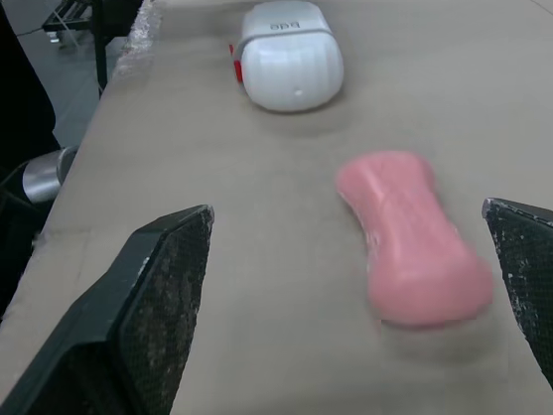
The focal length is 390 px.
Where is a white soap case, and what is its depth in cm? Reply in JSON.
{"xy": [288, 53], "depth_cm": 23.2}
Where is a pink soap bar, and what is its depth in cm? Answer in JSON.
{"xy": [429, 280], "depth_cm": 13.3}
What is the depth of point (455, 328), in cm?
13.9
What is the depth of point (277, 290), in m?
0.159
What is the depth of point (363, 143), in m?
0.224
